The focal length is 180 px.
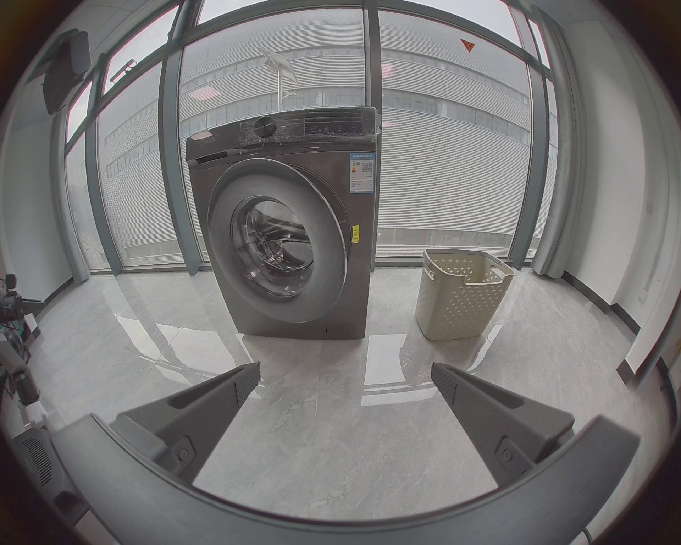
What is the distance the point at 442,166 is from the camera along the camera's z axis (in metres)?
1.057

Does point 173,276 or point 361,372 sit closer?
point 361,372

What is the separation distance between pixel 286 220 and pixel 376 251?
928 millimetres

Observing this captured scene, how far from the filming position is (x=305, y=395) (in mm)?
556

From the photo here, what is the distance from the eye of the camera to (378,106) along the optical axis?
2.685 ft

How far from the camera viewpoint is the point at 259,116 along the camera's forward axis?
0.380 m

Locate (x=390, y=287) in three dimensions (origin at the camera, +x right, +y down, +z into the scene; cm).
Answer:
(31.0, 10.2, 115.3)

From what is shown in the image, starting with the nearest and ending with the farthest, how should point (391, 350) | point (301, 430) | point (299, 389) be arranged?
point (301, 430)
point (299, 389)
point (391, 350)

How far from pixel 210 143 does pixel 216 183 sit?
0.122 m

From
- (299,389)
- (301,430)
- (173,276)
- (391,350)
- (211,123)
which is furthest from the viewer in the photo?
(173,276)

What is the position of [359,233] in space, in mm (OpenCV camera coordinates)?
(53, -114, 544)

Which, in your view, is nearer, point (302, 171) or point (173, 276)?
point (302, 171)

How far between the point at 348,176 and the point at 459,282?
0.516 meters

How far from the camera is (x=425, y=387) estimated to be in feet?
1.846

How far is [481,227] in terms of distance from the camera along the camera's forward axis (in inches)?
50.88

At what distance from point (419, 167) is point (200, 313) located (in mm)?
1641

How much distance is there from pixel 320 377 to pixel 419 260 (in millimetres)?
1137

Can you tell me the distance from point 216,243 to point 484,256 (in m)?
1.158

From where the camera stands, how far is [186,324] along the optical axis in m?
0.812

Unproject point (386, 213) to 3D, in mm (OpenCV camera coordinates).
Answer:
(307, -400, 1216)

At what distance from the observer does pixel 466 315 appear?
66.9cm

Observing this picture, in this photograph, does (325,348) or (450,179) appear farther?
(450,179)

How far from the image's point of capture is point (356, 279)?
61.9 centimetres
